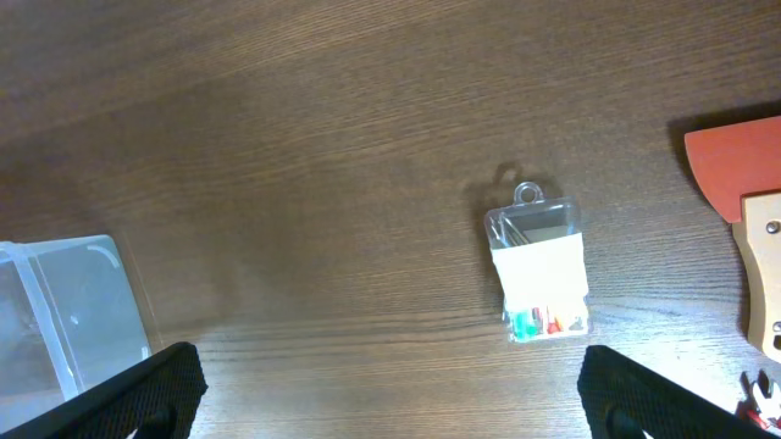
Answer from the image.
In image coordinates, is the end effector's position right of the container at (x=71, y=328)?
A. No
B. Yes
B
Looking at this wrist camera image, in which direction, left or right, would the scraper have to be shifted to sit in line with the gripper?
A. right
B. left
B
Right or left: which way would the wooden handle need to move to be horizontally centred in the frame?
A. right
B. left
B
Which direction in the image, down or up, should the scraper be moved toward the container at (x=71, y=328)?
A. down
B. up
A
